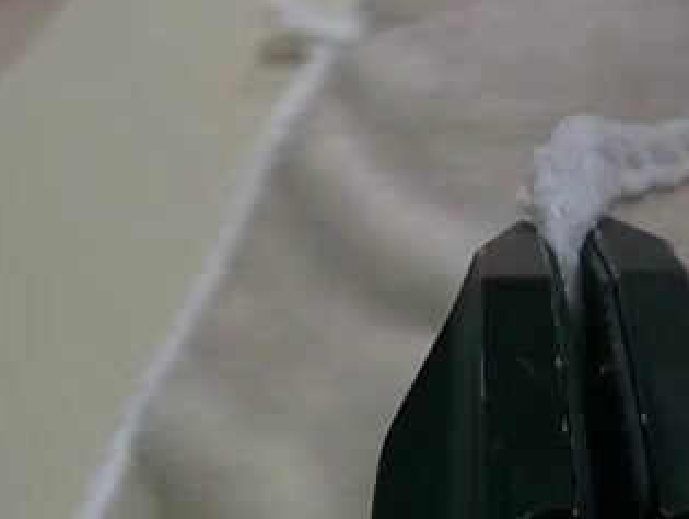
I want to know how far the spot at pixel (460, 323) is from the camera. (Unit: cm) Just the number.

7.5

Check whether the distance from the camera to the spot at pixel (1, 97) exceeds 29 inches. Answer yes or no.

No

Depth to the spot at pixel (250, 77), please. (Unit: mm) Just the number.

320

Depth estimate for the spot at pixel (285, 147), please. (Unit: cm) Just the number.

26.4

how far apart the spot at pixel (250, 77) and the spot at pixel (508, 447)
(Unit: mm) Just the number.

274

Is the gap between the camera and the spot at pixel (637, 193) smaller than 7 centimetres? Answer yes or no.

No

